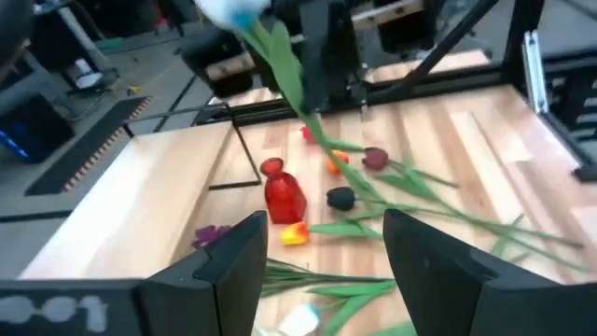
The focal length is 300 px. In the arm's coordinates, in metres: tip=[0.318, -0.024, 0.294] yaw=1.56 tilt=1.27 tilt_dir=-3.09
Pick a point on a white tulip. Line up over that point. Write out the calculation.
White tulip: pixel (235, 15)
Going straight down, the gripper lands: below the image
Error right in the image ≈ -0.029 m
Error up in the image ≈ 0.079 m
Image right, in the arm's axes = (cos(yaw), sin(yaw)) = (cos(1.56), sin(1.56)) = (0.011, 1.000)
Image up, in the arm's axes = (-sin(yaw), cos(yaw)) = (-1.000, 0.011)
Move = error right * image right + error up * image up = -0.029 * (0.011, 1.000) + 0.079 * (-1.000, 0.011) = (-0.079, -0.028) m
New position = tip + move = (0.318, -0.024) + (-0.079, -0.028) = (0.239, -0.052) m
Length of the move = sqrt((-0.079)^2 + (-0.028)^2) = 0.084 m
Lined up before the move (within 0.02 m)? 0.084 >= 0.02, so no
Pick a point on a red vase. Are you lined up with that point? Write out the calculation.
Red vase: pixel (284, 196)
Going straight down, the gripper lands: below the image
Error right in the image ≈ -0.080 m
Error up in the image ≈ 0.268 m
Image right, in the arm's axes = (cos(yaw), sin(yaw)) = (cos(1.56), sin(1.56)) = (0.011, 1.000)
Image up, in the arm's axes = (-sin(yaw), cos(yaw)) = (-1.000, 0.011)
Move = error right * image right + error up * image up = -0.080 * (0.011, 1.000) + 0.268 * (-1.000, 0.011) = (-0.269, -0.077) m
New position = tip + move = (0.318, -0.024) + (-0.269, -0.077) = (0.049, -0.101) m
Length of the move = sqrt((-0.269)^2 + (-0.077)^2) = 0.280 m
Lined up (within 0.02 m)? 0.280 >= 0.02, so no
